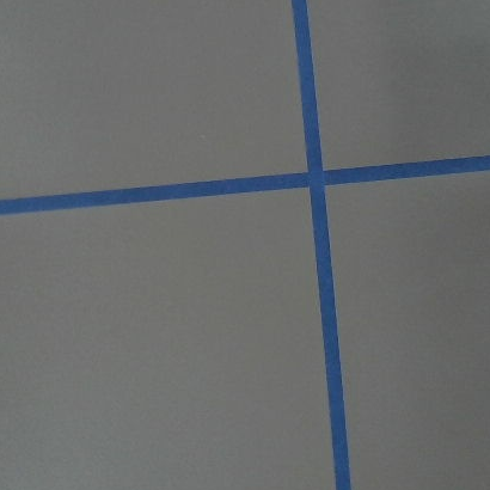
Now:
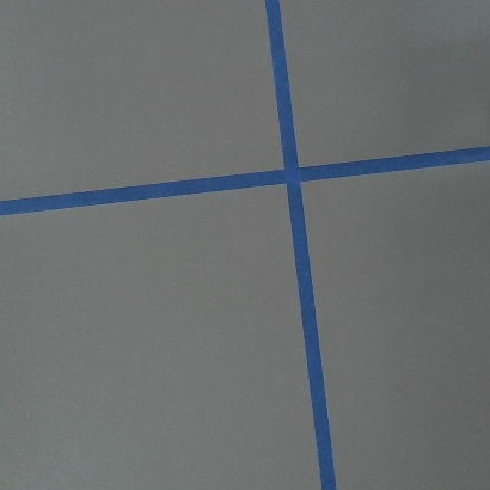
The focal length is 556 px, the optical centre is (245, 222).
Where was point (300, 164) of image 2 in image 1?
[325, 167]
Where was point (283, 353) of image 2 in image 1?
[302, 363]
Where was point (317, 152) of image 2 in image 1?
[342, 155]
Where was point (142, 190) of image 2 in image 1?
[159, 191]
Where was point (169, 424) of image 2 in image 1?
[183, 434]
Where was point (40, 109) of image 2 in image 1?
[52, 104]
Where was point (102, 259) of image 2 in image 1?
[115, 263]
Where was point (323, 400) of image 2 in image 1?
[342, 412]
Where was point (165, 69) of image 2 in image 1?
[184, 65]
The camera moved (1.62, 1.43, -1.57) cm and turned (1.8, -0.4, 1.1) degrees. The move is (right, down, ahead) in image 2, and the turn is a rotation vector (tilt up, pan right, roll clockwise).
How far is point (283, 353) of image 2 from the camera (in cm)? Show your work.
Same point in image 1: (302, 363)
Lens distortion: small
With the camera's turn undone = (302, 363) rotated by (-1.8, 0.4, -1.1) degrees = (309, 381)
Parallax in y = 381 - 353 = 28 px
Pixels from centre = 381 - 222 = 159 px
Depth = (focal length * move down - pixels from centre * move ahead) / parallax = (556 * 1.43 - 159 * (-1.57)) / 28 = (795.08 - (-249.63)) / 28 = 1044.71 / 28 = 37.3 cm
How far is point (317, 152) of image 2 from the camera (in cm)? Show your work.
Same point in image 1: (342, 155)
Lens distortion: small
With the camera's turn undone = (342, 155) rotated by (-1.8, 0.4, -1.1) degrees = (345, 171)
Parallax in x = 345 - 317 = 28 px
Pixels from centre = 345 - 245 = 100 px
Depth = (focal length * move right - pixels from centre * move ahead) / parallax = (556 * 1.62 - 100 * (-1.57)) / 28 = (900.72 - (-157)) / 28 = 1057.72 / 28 = 37.8 cm
